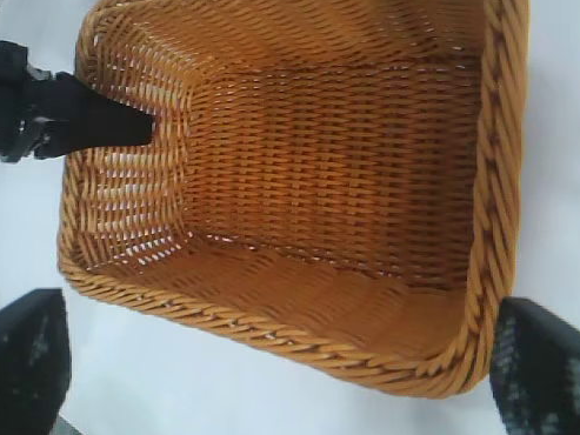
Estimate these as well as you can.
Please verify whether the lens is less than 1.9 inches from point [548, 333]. no
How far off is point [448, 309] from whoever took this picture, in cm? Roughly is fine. 30 centimetres
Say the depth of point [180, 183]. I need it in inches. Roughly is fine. 17 inches
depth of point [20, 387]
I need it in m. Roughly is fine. 0.10 metres
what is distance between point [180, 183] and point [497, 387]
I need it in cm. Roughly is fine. 34 centimetres
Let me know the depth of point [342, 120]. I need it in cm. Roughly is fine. 36 centimetres
